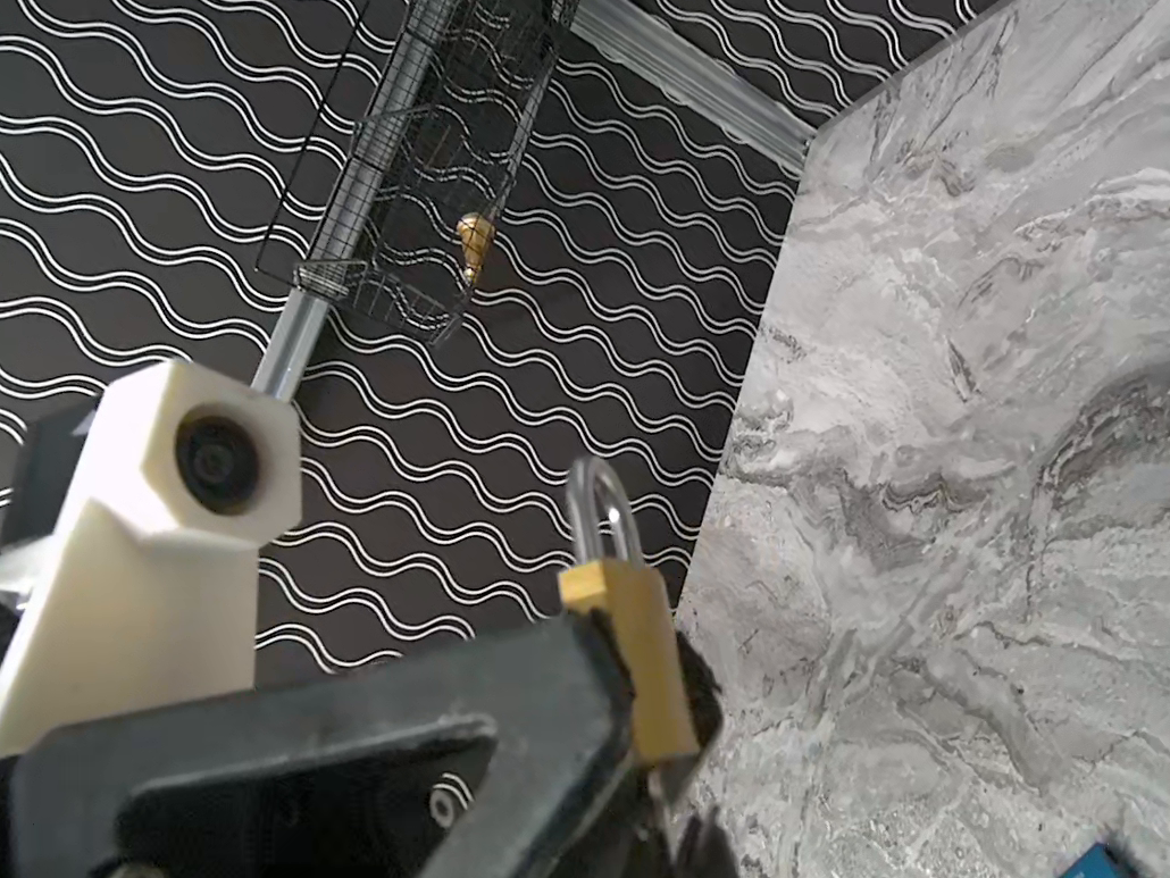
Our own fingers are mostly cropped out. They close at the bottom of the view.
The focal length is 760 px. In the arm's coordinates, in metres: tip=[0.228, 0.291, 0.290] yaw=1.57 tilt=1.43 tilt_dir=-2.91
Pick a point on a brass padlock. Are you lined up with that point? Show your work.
Brass padlock: at (611, 585)
Where the gripper would land if lowered straight down: (667, 871)
Offset right in the picture ≈ 0.015 m, ignoring height (the point only appears left of the landing spot because of the viewpoint)
Offset up in the picture ≈ 0.025 m
Picture right, in the arm's axes = (cos(yaw), sin(yaw)) = (cos(1.57), sin(1.57)) = (0.001, 1.000)
Picture up, in the arm's axes = (-sin(yaw), cos(yaw)) = (-1.000, 0.001)
Move = offset right × picture right + offset up × picture up = 0.015 × (0.001, 1.000) + 0.025 × (-1.000, 0.001) = (-0.025, 0.015) m
Goal = tip + move = (0.228, 0.291) + (-0.025, 0.015) = (0.203, 0.306) m
Distance to move = √((-0.025)² + 0.015²) = 0.029 m
Lined up (within 0.02 m)? 0.029 ≥ 0.02, so no
